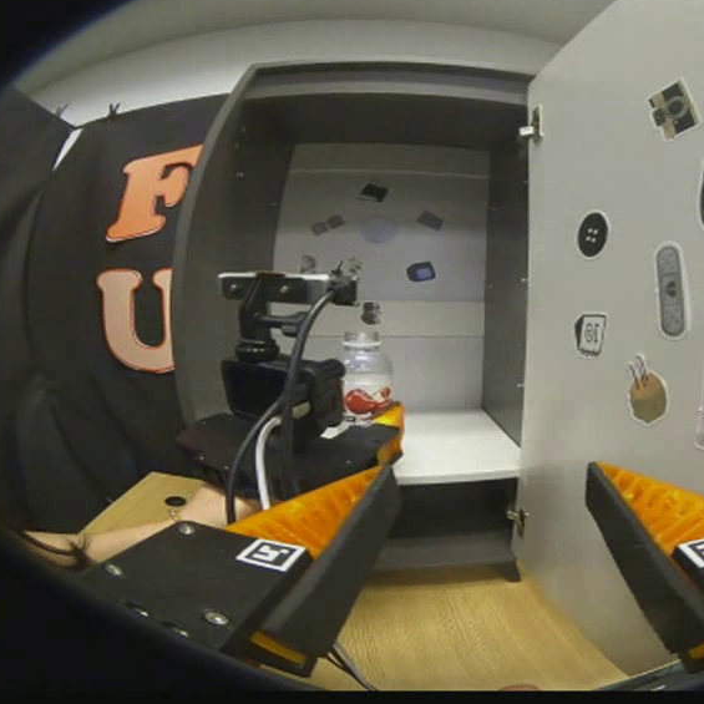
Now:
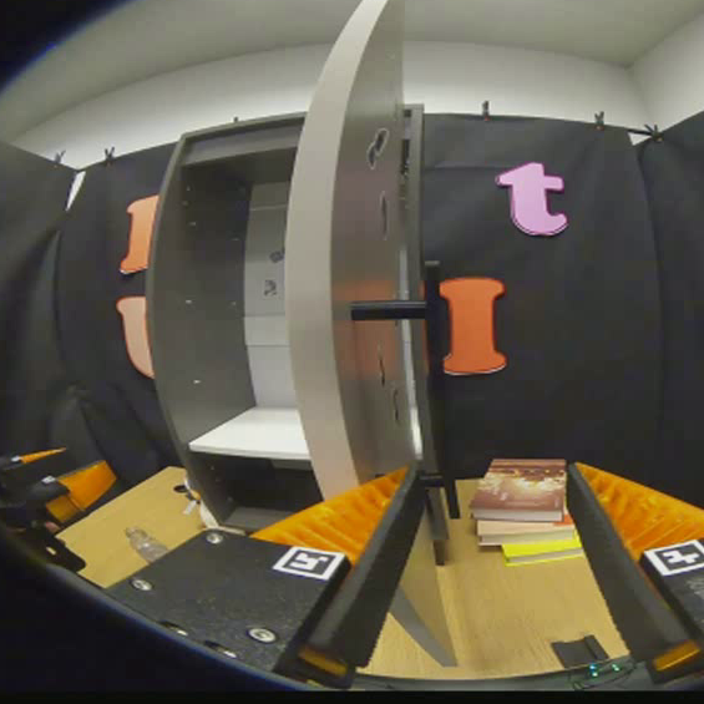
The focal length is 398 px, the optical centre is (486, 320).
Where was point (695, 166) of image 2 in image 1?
out of view
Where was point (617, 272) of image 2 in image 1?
hidden
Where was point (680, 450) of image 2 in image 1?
out of view
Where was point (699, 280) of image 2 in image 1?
out of view
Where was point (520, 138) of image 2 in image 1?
hidden
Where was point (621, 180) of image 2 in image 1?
hidden
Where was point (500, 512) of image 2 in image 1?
hidden
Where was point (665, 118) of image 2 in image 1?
hidden
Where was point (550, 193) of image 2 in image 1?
hidden
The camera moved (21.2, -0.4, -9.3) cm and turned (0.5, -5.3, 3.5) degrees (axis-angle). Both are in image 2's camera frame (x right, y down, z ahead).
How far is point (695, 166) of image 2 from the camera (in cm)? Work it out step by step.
Match in image 1: out of view, so can't triangulate
Estimated depth: about 104.6 cm
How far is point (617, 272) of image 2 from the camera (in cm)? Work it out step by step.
Match in image 1: hidden, so can't triangulate
Estimated depth: about 116.8 cm
